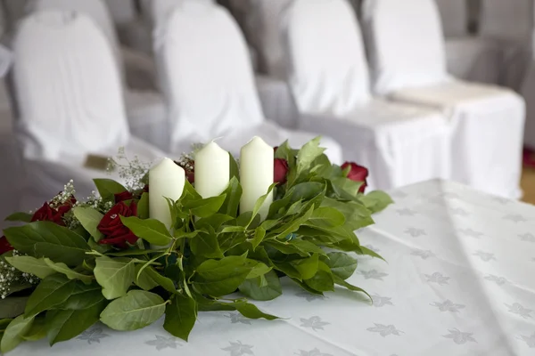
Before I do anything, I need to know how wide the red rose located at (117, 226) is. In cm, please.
5.9

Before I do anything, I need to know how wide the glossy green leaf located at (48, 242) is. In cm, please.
5.2

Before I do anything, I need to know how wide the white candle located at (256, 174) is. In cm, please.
5.1

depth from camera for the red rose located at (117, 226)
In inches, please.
64.2

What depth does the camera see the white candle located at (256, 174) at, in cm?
174.6

